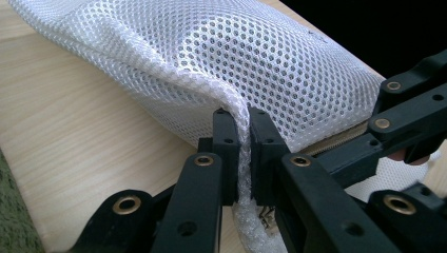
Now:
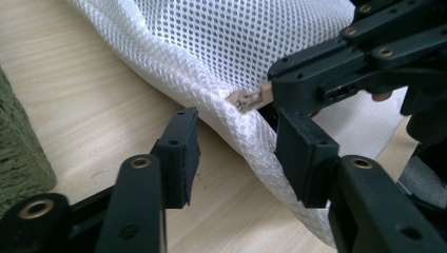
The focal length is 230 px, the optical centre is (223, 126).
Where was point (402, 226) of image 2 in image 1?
on the gripper
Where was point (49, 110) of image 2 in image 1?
[60, 223]
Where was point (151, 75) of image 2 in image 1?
moved
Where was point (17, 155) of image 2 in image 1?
out of view
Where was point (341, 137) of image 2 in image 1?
hidden
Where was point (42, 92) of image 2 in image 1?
[55, 203]
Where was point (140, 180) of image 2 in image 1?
on the gripper
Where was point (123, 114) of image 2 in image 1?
hidden
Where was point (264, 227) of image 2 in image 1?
out of view
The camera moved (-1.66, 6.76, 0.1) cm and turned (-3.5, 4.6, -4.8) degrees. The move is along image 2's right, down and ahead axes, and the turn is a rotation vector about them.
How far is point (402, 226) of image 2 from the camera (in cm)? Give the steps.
In image 1: it moves with the camera, so can't triangulate
Depth by eye ≈ 5.1 cm
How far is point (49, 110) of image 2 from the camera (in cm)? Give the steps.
In image 1: (60, 223)
Lens distortion: small
Without the rotation = (60, 223) rotated by (3.5, -4.6, 4.8) degrees = (27, 197)
Shift in y = 197 - 110 = 87 px
Pixels from centre = 197 - 126 = 71 px
Depth = (focal length × move down - pixels from centre × move ahead) / shift = (230 × 6.76 - 71 × 0.1) / 87 = (1554.8 - 7.1) / 87 = 1547.7 / 87 = 17.8 cm
